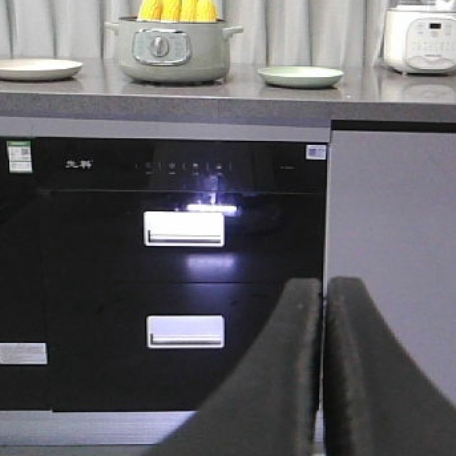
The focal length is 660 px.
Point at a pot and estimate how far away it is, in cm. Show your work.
Location: (157, 51)
Endpoints: (119, 48), (228, 53)
Size in the image = sqrt((228 - 119)^2 + (53 - 48)^2) = 109 px
Real size: about 23.0 cm
Depth = focal length * real size / size in the image = 660 * 23.0 / 109 = 139.3 cm
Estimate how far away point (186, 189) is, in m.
1.351
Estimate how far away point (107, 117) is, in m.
1.298
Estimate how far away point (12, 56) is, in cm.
189.0
